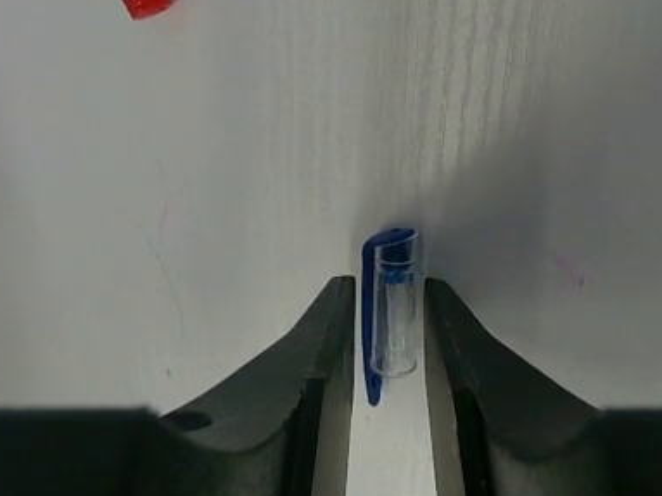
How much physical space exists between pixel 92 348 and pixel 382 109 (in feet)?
0.454

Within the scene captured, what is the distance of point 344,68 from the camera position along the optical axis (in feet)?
0.450

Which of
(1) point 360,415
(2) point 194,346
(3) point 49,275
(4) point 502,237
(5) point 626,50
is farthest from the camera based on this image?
(3) point 49,275

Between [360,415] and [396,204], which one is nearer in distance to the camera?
[396,204]

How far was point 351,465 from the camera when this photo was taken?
18.9 centimetres

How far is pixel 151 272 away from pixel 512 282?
0.342 ft

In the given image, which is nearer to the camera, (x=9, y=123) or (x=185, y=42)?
(x=185, y=42)

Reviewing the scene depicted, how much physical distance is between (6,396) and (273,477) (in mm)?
256

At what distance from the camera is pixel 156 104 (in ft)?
0.548

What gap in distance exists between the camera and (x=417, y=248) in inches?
5.77

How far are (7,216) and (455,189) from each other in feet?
0.491

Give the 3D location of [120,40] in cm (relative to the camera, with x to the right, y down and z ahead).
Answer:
(-5.0, -5.0, 16.4)

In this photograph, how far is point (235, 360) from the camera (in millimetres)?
194

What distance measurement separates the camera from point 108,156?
0.603ft

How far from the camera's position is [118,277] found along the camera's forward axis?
0.669 ft

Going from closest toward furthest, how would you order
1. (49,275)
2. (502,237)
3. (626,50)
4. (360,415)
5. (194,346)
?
(626,50) < (502,237) < (360,415) < (194,346) < (49,275)

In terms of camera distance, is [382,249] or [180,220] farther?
[180,220]

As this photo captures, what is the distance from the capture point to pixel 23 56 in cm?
18.4

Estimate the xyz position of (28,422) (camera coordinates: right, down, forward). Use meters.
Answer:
(-0.015, 0.009, 0.037)

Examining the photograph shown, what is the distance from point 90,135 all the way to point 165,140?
1.02 inches

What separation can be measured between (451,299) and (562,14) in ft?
0.182

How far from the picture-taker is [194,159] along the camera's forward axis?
0.169 m

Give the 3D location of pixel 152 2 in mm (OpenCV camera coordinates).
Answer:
(-39, -54, 148)
